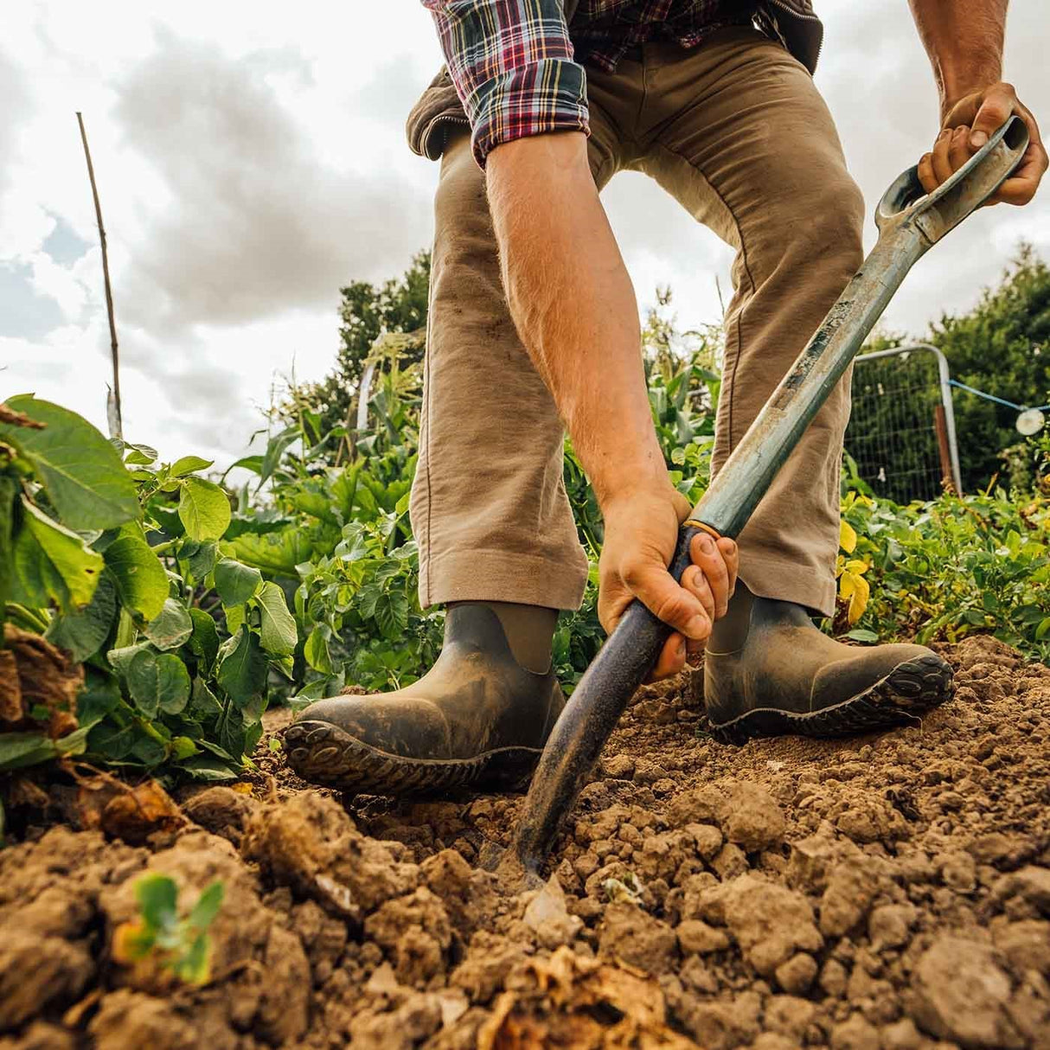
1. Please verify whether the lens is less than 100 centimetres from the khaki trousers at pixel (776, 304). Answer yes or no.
No.
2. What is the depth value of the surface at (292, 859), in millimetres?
Approx. 888 millimetres.
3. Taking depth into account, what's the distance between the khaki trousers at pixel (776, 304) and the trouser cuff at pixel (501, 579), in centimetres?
Approx. 47.9 centimetres.
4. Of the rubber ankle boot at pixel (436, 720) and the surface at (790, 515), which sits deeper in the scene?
The surface at (790, 515).
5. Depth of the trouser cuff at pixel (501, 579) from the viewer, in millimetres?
Approx. 1285 millimetres.
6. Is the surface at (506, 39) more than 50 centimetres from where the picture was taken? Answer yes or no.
Yes.
